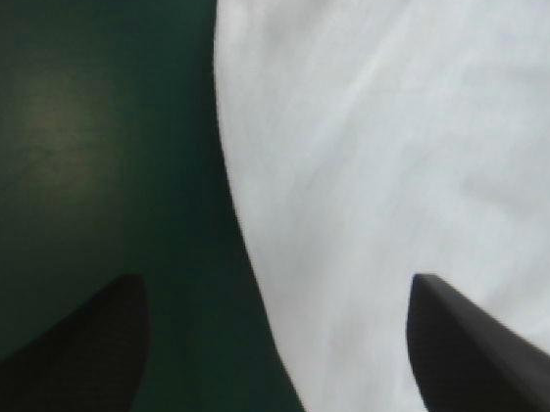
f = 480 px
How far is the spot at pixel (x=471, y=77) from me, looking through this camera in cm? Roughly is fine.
~15 centimetres

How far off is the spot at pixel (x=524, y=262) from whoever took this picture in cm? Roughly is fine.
~18 centimetres

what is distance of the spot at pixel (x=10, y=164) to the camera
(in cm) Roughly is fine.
~16 centimetres

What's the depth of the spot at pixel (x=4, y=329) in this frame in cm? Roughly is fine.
~18 centimetres

